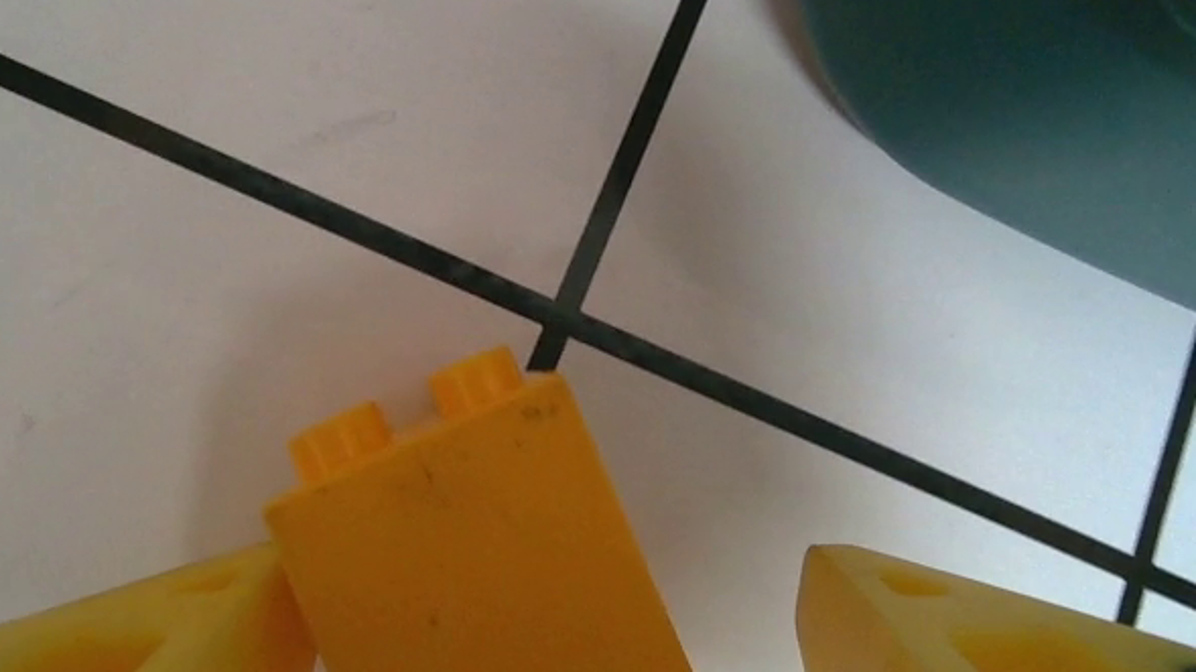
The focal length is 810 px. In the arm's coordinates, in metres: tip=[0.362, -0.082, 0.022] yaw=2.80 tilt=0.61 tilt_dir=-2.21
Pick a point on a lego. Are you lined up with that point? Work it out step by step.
Lego: at (480, 601)
Spot straight below the gripper: (558, 583)
Gap right in the picture ≈ -0.011 m
Gap up in the picture ≈ 0.002 m
Picture right, in the arm's axes = (cos(yaw), sin(yaw)) = (cos(2.80), sin(2.80)) = (-0.942, 0.335)
Picture up, in the arm's axes = (-sin(yaw), cos(yaw)) = (-0.335, -0.942)
Move = gap right * picture right + gap up * picture up = -0.011 * (-0.942, 0.335) + 0.002 * (-0.335, -0.942) = (0.010, -0.006) m
Target = tip + move = (0.362, -0.082) + (0.010, -0.006) = (0.372, -0.088) m
Length of the move = sqrt(0.010^2 + (-0.006)^2) = 0.012 m
Lined up (within 0.02 m)? 0.012 < 0.02, so yes
